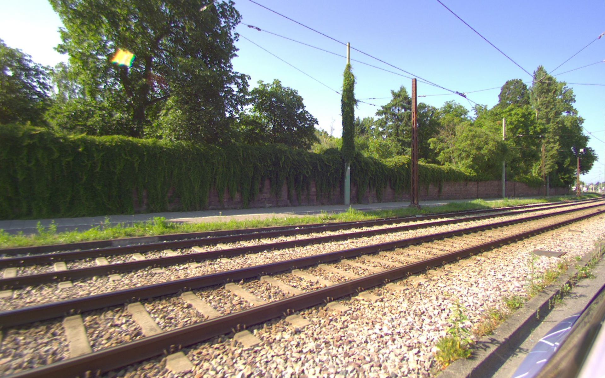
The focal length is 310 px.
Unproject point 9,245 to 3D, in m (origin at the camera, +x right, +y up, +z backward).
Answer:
(-5.75, -1.16, -6.22)

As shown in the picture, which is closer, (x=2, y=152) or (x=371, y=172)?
(x=2, y=152)

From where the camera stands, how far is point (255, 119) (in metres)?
22.6

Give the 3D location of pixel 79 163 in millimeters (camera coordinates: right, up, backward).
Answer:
(-7791, 748, -11122)

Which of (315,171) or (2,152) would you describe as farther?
(315,171)

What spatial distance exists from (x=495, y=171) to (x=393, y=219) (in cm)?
3507

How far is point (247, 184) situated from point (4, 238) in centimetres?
1006

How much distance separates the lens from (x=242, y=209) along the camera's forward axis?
15.4 meters

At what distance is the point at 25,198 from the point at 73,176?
57.0 inches

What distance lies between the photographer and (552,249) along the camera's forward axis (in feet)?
24.8

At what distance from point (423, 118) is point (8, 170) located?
56518mm

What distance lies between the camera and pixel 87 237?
7.17m

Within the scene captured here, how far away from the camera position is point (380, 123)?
5559 centimetres

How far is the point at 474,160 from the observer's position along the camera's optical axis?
1393 inches

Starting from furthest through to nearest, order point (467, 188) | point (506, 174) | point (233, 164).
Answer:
point (506, 174), point (467, 188), point (233, 164)

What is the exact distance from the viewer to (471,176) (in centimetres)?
3450

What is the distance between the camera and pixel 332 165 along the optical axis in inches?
774

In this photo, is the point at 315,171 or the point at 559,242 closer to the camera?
the point at 559,242

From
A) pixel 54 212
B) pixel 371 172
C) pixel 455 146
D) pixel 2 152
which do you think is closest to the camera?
pixel 2 152

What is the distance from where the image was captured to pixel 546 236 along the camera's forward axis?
9.64 meters

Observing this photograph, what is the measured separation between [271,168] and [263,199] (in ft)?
5.43

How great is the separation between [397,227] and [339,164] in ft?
32.8

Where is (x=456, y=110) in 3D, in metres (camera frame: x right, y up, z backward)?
(31.50, 14.35, -62.54)
